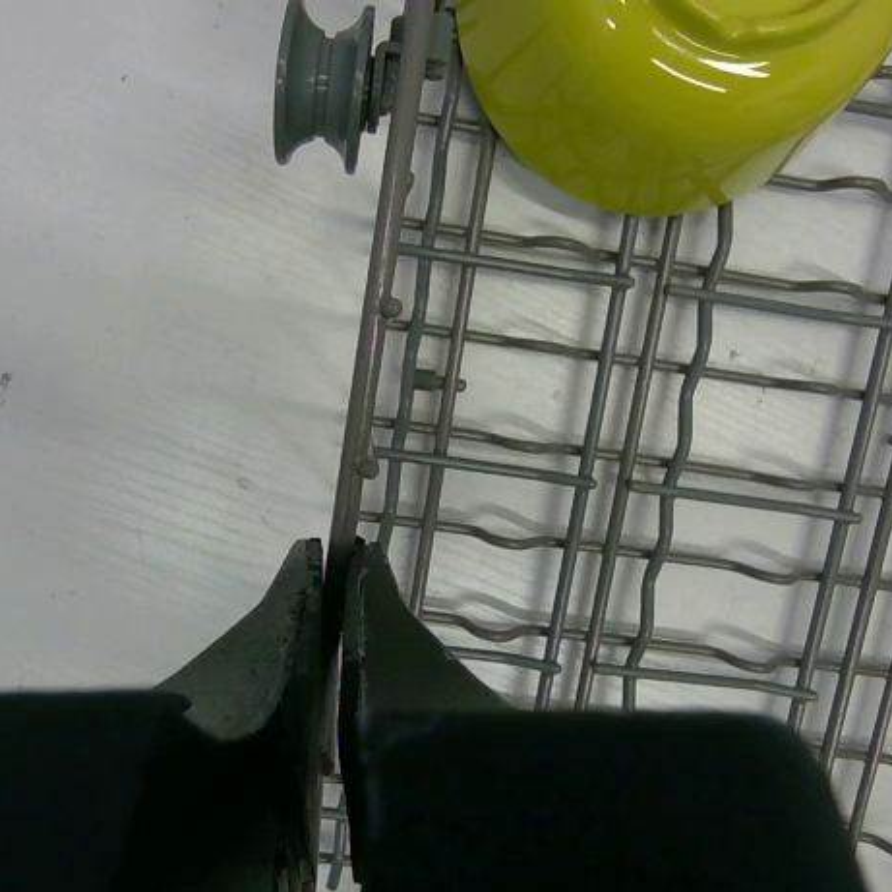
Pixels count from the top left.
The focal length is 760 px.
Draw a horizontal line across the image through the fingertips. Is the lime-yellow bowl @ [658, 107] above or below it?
Above.
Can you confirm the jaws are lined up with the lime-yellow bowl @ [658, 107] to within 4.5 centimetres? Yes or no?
No.
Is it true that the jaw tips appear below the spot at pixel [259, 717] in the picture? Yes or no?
No.
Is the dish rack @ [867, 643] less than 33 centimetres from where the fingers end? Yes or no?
Yes.
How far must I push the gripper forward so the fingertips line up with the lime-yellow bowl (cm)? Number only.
9
